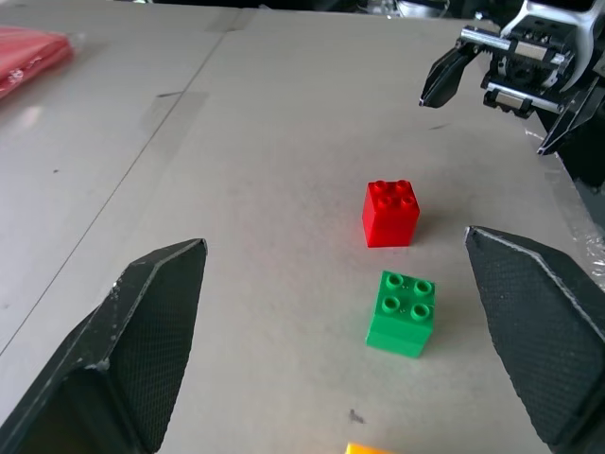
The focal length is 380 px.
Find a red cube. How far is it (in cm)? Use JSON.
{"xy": [391, 212], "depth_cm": 24.8}
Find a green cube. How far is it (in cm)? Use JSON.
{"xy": [400, 330], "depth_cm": 19.9}
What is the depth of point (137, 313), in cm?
6.5
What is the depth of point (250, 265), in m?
0.26
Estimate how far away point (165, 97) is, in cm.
41.0
